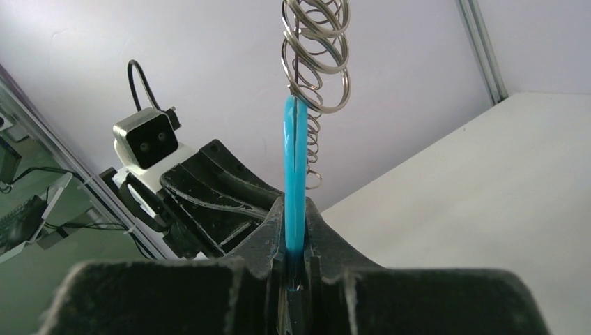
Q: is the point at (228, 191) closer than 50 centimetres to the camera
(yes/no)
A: yes
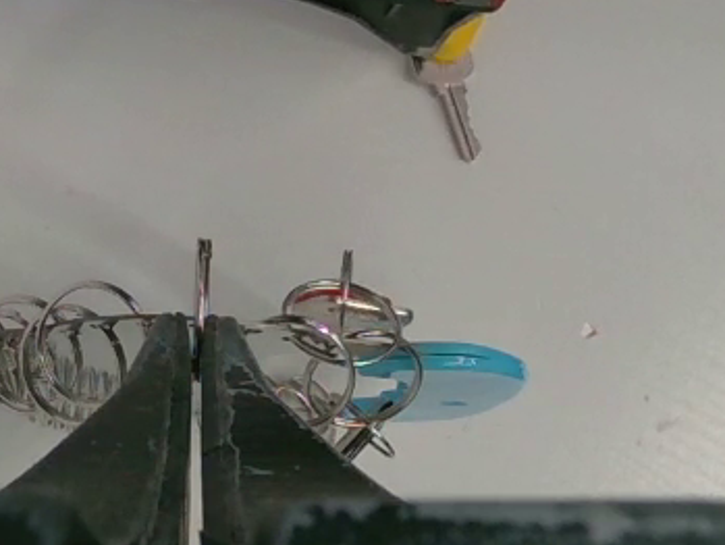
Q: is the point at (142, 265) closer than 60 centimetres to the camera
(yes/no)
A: yes
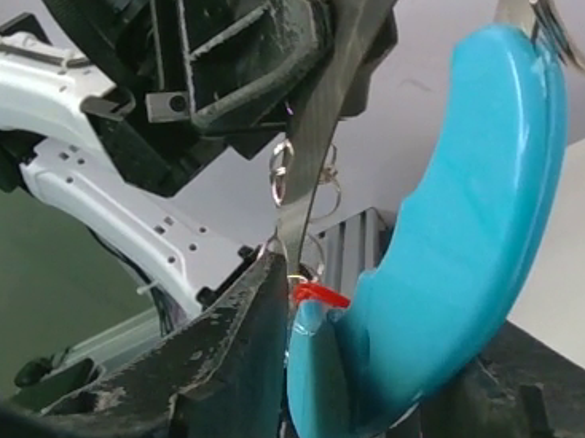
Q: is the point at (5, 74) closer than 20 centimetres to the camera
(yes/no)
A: no
